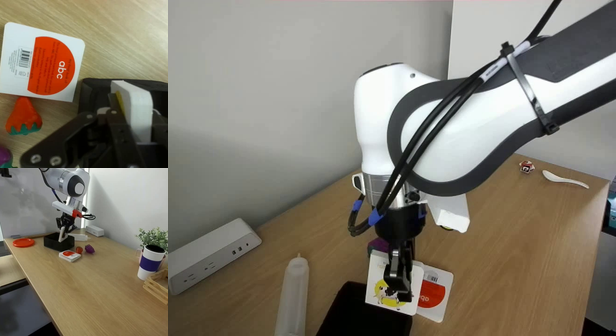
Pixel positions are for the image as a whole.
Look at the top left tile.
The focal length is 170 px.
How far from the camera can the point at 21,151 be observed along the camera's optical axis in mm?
262

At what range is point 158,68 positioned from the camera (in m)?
0.287

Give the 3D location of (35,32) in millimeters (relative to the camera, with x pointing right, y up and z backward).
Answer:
(-59, 63, -215)

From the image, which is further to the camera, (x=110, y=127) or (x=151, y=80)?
(x=151, y=80)

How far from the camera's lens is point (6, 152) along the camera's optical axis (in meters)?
0.234

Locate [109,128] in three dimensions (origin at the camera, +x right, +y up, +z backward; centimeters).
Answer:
(1.6, -2.7, -10.3)

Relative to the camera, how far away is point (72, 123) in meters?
0.112

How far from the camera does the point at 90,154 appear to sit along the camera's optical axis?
0.389 feet

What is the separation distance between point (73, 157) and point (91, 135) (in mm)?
22

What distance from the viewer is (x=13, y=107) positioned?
0.246 meters

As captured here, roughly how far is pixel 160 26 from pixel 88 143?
0.236 metres

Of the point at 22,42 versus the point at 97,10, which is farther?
the point at 97,10

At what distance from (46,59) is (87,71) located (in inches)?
2.57

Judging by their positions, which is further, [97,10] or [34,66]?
[97,10]

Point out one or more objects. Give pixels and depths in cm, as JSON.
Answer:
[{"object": "square yellow-white book", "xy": [138, 106], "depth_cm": 10.7}]

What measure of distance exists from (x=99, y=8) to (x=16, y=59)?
0.443 ft

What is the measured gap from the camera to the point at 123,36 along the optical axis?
261mm

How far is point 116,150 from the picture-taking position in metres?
0.080
